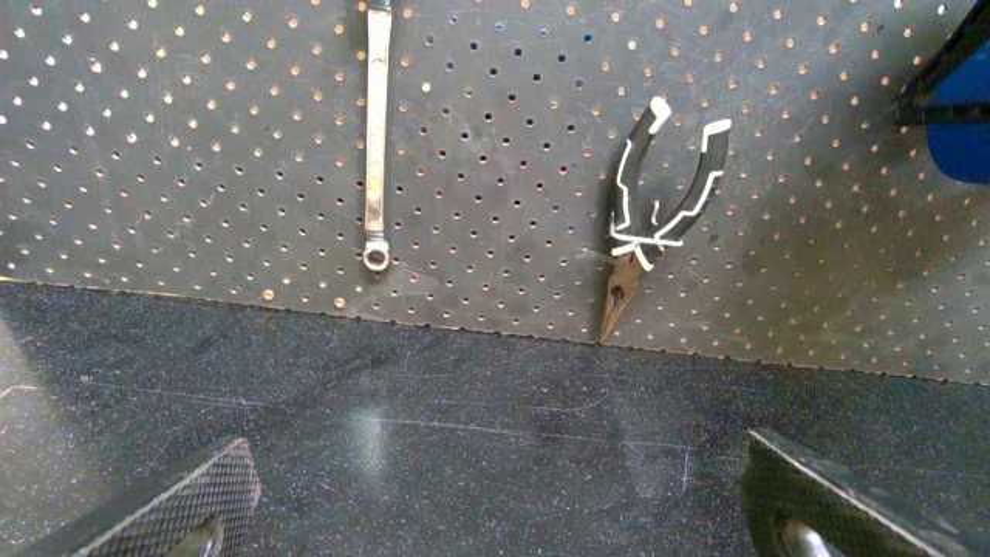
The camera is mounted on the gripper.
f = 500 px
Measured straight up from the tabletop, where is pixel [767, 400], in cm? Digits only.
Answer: 0.0
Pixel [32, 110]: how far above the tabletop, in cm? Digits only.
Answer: 12.6
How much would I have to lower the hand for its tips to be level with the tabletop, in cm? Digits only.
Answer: 15.2
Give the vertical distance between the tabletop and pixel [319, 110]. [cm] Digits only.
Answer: 14.8
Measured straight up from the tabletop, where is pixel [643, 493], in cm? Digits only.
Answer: 0.0
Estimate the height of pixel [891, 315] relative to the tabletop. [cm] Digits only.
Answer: 5.7
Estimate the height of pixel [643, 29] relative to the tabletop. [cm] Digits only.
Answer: 21.7
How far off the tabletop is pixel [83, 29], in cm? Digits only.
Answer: 17.7
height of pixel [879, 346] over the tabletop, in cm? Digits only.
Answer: 3.0
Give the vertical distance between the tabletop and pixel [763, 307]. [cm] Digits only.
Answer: 4.9
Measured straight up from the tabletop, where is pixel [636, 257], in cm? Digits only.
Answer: 8.4
